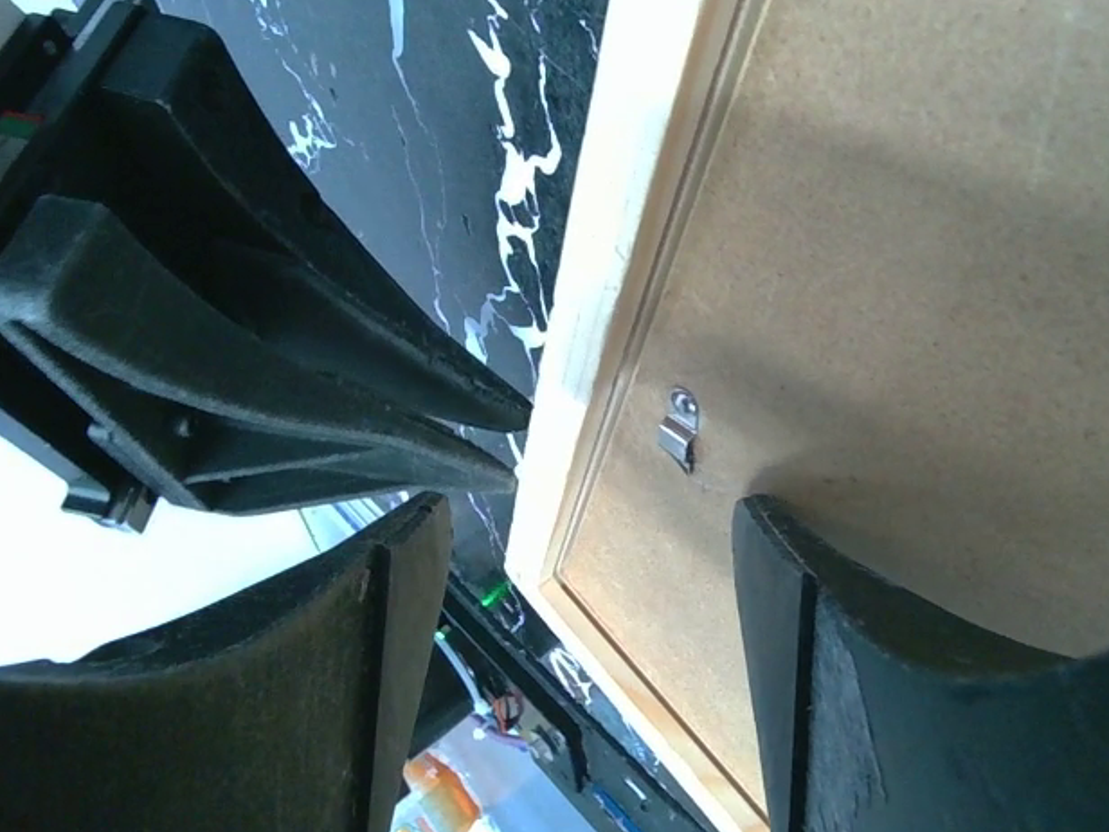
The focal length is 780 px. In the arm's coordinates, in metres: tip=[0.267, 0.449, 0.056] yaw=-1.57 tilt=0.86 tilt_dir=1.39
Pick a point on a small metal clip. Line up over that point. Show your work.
Small metal clip: pixel (679, 427)
Where the gripper would land: (672, 452)
Gap right in the image ≈ 0.001 m
Gap up in the image ≈ 0.008 m
Image right, in the arm's axes = (cos(yaw), sin(yaw)) = (cos(-1.57), sin(-1.57)) = (0.001, -1.000)
Image up, in the arm's axes = (-sin(yaw), cos(yaw)) = (1.000, 0.001)
Move = gap right · image right + gap up · image up = 0.001 · (0.001, -1.000) + 0.008 · (1.000, 0.001) = (0.008, -0.001) m
Goal = tip + move = (0.267, 0.449) + (0.008, -0.001) = (0.275, 0.448) m
Length of the move = √(0.008² + (-0.001)²) = 0.008 m
Lined up to begin with (within 0.02 m)? 0.008 < 0.02, so yes
